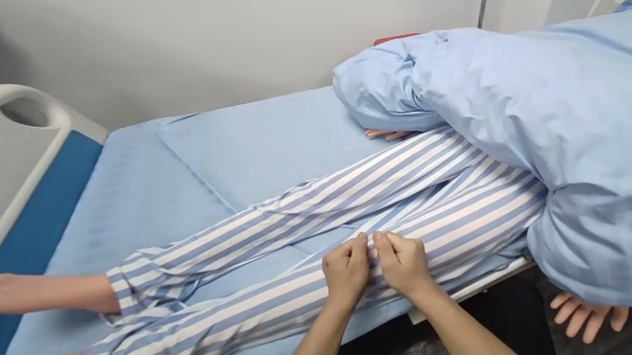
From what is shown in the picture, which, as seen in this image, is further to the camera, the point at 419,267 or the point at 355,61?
the point at 355,61

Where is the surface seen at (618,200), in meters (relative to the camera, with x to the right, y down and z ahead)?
(0.347, 0.043, 0.261)

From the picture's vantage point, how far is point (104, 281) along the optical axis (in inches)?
24.74

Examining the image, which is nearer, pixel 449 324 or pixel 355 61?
pixel 449 324

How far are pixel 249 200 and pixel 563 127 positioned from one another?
26.26 inches

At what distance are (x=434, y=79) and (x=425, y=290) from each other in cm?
44.3

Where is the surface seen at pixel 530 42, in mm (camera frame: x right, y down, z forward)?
(365, -317, 401)

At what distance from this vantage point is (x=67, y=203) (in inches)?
35.65

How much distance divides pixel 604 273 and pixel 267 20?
4.515 ft

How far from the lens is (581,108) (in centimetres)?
28.5

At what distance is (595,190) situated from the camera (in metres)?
0.277

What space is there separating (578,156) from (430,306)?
30.3 cm

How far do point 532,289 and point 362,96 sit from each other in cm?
68.2

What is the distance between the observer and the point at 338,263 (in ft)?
1.414

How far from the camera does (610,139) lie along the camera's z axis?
0.855ft

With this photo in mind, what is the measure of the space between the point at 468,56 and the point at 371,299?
56.5 cm

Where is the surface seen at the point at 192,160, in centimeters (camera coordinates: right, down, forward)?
(-29.3, -6.7, 91.8)

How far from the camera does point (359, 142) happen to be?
2.769 feet

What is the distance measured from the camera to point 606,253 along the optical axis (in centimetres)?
29.8

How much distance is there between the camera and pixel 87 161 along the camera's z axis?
40.50 inches
